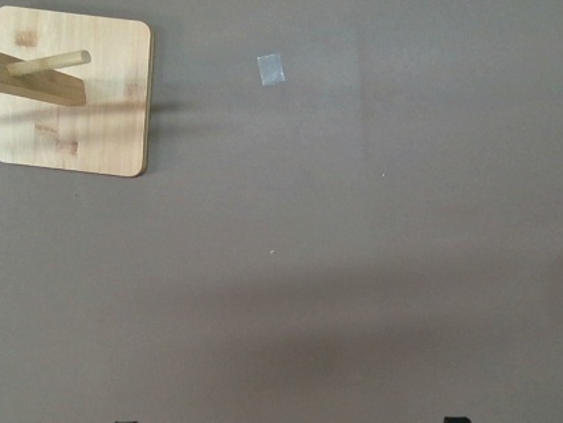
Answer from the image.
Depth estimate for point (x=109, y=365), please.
Depth: 594 millimetres.
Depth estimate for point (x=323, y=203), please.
Depth: 553 millimetres.
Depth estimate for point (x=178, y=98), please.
Depth: 559 millimetres.
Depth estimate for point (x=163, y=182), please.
Depth: 569 millimetres.
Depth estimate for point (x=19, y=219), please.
Depth: 589 millimetres.
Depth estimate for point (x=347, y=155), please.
Depth: 546 millimetres.
